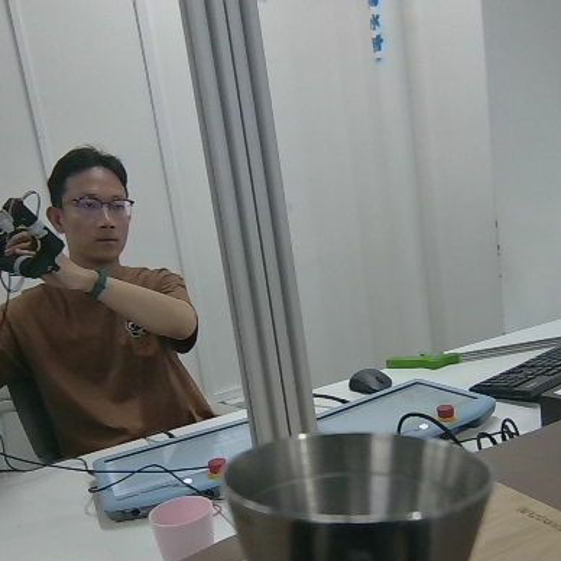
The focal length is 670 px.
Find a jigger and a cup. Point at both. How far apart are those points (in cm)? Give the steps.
Jigger: at (356, 524), depth: about 9.7 cm
Cup: at (182, 519), depth: about 80.2 cm
Difference in the image plane: about 23.1 cm
Depth difference = 80.2 - 9.7 = 70.5 cm
Total distance = sqrt(difference in the image plane^2 + depth difference^2) = sqrt(23.1^2 + 70.5^2) = 74.2 cm
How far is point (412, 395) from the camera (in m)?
1.26
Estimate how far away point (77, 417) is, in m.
1.53
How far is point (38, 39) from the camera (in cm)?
224.0
